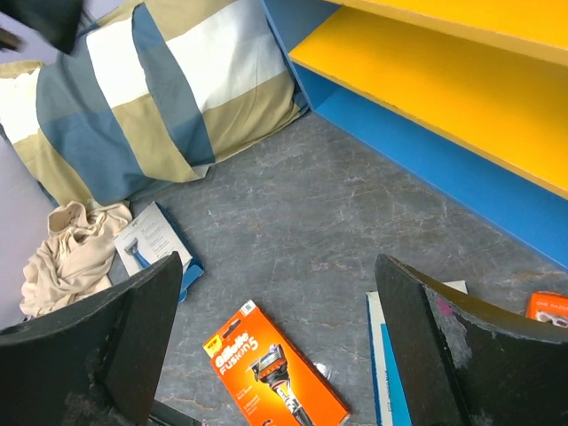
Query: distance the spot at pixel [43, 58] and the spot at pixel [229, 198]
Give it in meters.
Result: About 0.568 m
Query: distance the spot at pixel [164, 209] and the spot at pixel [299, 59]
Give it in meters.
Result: About 0.385 m
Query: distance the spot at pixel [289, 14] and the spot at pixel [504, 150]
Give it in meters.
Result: About 0.372 m
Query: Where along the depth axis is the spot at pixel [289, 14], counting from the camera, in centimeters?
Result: About 52.8 cm
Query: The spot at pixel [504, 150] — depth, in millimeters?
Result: About 335 mm
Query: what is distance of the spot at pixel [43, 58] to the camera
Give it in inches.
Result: About 30.9 in
